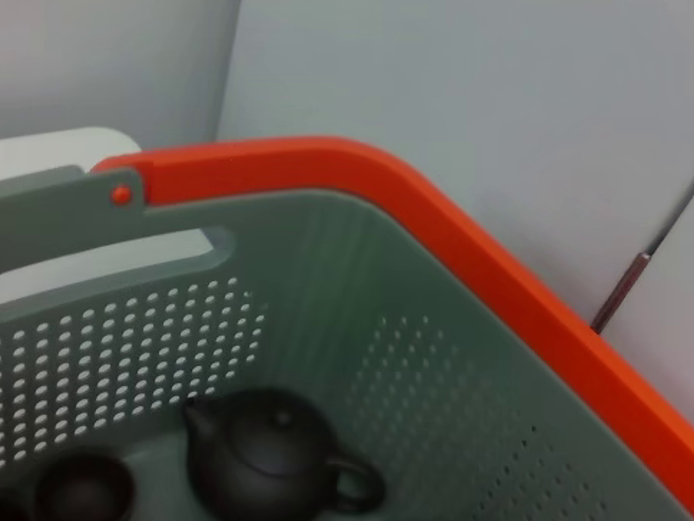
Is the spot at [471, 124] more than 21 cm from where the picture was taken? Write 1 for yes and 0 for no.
1
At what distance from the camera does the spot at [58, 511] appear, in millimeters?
~418 mm.
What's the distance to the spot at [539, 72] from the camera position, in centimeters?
~44.1 cm.
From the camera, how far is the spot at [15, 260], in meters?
~0.333 m.
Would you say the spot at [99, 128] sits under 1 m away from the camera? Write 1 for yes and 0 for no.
1
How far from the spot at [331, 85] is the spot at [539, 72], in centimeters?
~18.5 cm.
